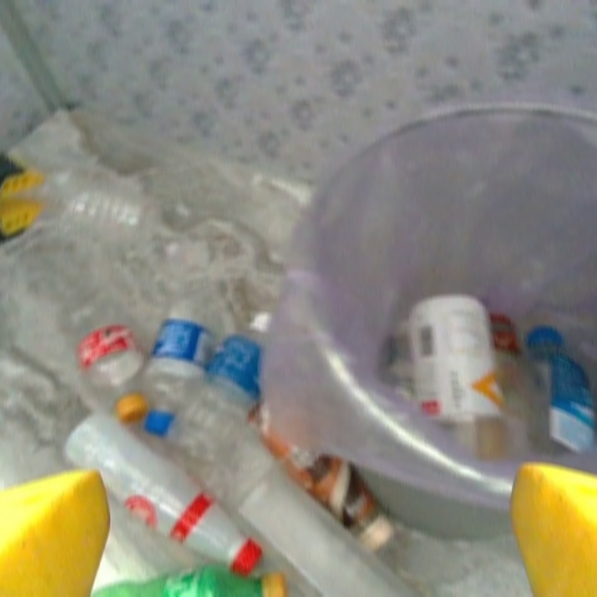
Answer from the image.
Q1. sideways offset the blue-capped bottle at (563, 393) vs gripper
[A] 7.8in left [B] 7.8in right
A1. [B] 7.8in right

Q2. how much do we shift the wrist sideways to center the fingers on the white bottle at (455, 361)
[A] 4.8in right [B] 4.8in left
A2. [A] 4.8in right

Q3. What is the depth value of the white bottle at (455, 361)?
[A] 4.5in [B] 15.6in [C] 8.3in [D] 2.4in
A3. [B] 15.6in

